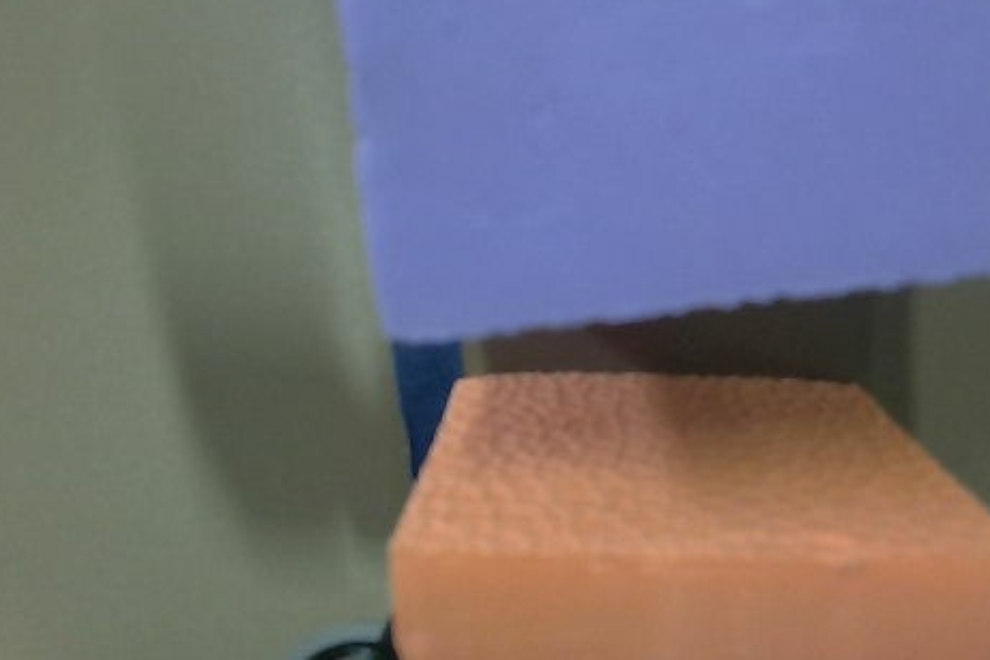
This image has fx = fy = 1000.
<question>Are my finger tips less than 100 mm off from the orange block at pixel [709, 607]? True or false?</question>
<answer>True</answer>
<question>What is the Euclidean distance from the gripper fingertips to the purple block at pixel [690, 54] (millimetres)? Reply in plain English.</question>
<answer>From the end effector fingertips to the purple block at pixel [690, 54] it is 99 mm.</answer>
